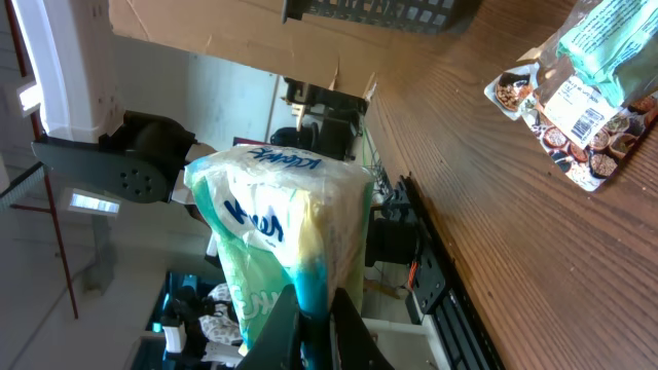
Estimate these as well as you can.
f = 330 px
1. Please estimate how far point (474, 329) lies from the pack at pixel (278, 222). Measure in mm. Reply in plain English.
The distance from point (474, 329) to the pack at pixel (278, 222) is 355 mm.
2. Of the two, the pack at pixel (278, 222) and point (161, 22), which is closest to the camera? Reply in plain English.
Between the pack at pixel (278, 222) and point (161, 22), the one that comes first in depth is the pack at pixel (278, 222).
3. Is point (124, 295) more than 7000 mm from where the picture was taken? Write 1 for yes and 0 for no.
0
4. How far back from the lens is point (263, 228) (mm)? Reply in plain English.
From the viewpoint of this photo, point (263, 228) is 89 mm away.
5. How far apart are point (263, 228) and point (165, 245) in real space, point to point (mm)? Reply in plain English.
The distance from point (263, 228) to point (165, 245) is 4895 mm.
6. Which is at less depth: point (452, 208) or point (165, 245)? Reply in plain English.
Of point (452, 208) and point (165, 245), the one in front from the camera's view is point (452, 208).
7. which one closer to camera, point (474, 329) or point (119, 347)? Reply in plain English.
In the depth comparison of point (474, 329) and point (119, 347), the closer one is point (474, 329).
